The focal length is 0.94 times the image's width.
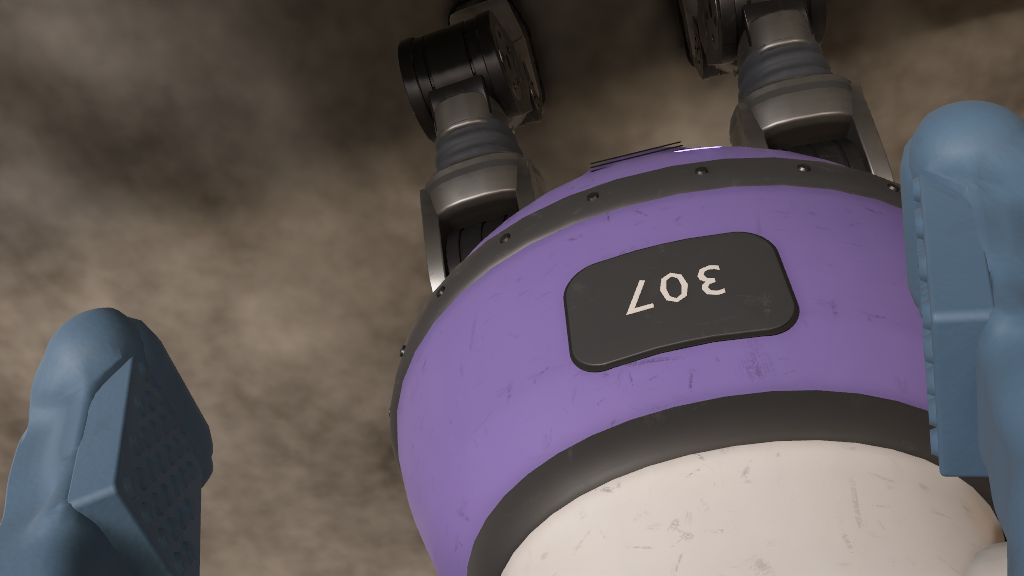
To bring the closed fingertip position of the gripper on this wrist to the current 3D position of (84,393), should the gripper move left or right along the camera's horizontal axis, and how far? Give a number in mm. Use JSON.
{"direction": "left", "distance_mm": 56}

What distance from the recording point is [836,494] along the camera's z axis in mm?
407

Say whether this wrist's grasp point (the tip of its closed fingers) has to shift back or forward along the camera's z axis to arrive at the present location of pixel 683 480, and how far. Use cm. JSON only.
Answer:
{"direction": "forward", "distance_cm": 29.1}

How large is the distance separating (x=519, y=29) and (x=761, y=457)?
106.8 centimetres

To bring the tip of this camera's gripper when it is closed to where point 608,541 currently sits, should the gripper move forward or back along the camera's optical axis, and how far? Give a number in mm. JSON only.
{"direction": "forward", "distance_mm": 286}

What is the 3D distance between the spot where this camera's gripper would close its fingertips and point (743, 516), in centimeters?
29.9

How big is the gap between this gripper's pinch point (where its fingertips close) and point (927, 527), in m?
0.329

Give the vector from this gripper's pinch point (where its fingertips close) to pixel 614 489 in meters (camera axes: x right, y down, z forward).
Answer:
(0.045, 0.090, 0.304)

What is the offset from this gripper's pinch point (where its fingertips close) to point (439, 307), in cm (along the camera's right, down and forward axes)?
(-4.8, 1.1, 47.7)

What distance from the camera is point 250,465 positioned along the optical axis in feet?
6.210

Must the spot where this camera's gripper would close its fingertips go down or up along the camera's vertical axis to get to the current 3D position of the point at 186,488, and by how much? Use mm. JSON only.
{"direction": "down", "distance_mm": 26}

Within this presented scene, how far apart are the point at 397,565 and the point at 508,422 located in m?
1.635

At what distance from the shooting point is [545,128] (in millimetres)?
1519

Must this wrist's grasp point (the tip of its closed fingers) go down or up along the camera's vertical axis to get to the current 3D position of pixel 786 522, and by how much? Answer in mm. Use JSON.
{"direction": "down", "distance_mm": 95}

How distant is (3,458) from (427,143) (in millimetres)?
1085

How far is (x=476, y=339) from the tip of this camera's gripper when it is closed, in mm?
425

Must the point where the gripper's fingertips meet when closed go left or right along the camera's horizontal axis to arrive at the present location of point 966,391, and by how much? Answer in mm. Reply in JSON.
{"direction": "right", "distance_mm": 43}

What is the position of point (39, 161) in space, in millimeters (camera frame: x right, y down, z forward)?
(-760, -203, 1558)

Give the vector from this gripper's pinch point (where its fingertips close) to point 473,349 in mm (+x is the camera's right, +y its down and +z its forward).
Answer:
(-24, 34, 420)

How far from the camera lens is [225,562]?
2035mm
